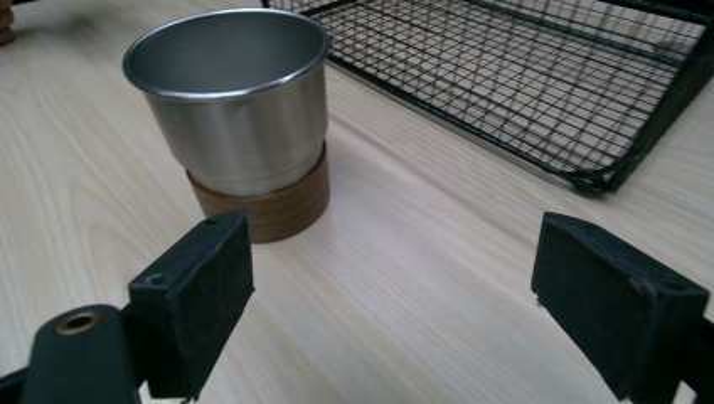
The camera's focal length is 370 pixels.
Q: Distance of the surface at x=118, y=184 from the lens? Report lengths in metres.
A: Approx. 0.211m
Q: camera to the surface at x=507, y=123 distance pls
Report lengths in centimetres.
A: Approx. 24.8cm
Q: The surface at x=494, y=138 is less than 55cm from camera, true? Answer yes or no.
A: Yes
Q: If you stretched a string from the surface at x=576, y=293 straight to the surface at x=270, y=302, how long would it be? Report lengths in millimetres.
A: Approx. 120mm
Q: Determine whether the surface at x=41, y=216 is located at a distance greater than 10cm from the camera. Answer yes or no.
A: Yes
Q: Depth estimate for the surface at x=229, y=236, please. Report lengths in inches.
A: Approx. 3.1in
